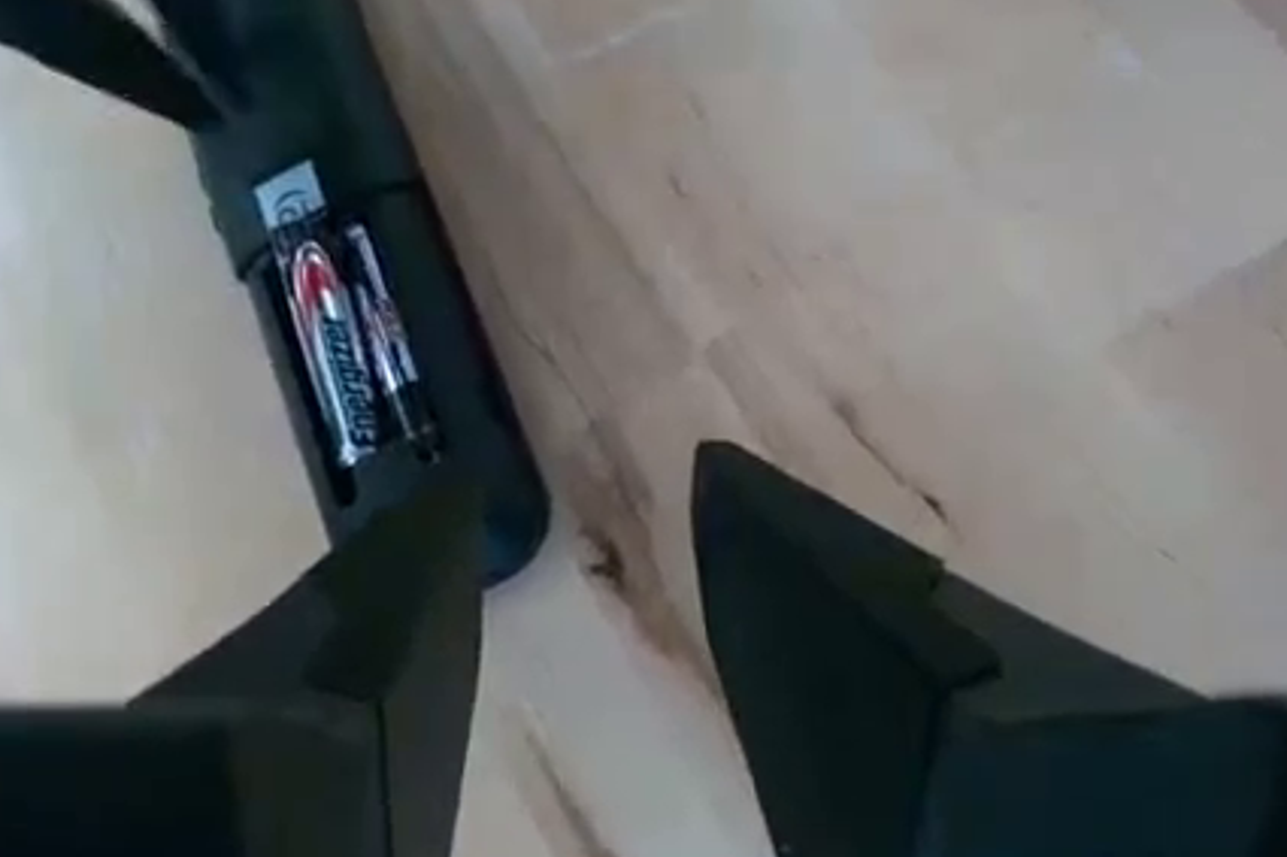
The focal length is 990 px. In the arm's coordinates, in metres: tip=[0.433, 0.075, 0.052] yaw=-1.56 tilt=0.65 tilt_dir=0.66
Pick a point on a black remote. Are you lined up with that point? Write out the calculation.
Black remote: at (280, 4)
Going straight down, the gripper lands at: (721, 486)
Gap right in the picture ~ -0.074 m
Gap up in the picture ~ 0.088 m
Picture right, in the arm's axes = (cos(yaw), sin(yaw)) = (cos(-1.56), sin(-1.56)) = (0.011, -1.000)
Picture up, in the arm's axes = (-sin(yaw), cos(yaw)) = (1.000, 0.011)
Move = gap right * picture right + gap up * picture up = -0.074 * (0.011, -1.000) + 0.088 * (1.000, 0.011) = (0.087, 0.075) m
Goal = tip + move = (0.433, 0.075) + (0.087, 0.075) = (0.520, 0.150) m
Distance to move = sqrt(0.087**2 + 0.075**2) = 0.115 m
Lined up (within 0.02 m)? 0.115 >= 0.02, so no
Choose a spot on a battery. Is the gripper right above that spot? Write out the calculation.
Battery: at (352, 349)
Going straight down, the gripper lands at: (721, 486)
Gap right in the picture ~ -0.057 m
Gap up in the picture ~ 0.023 m
Picture right, in the arm's axes = (cos(yaw), sin(yaw)) = (cos(-1.56), sin(-1.56)) = (0.011, -1.000)
Picture up, in the arm's axes = (-sin(yaw), cos(yaw)) = (1.000, 0.011)
Move = gap right * picture right + gap up * picture up = -0.057 * (0.011, -1.000) + 0.023 * (1.000, 0.011) = (0.022, 0.057) m
Goal = tip + move = (0.433, 0.075) + (0.022, 0.057) = (0.455, 0.132) m
Distance to move = sqrt(0.022**2 + 0.057**2) = 0.061 m
Lined up (within 0.02 m)? 0.061 >= 0.02, so no
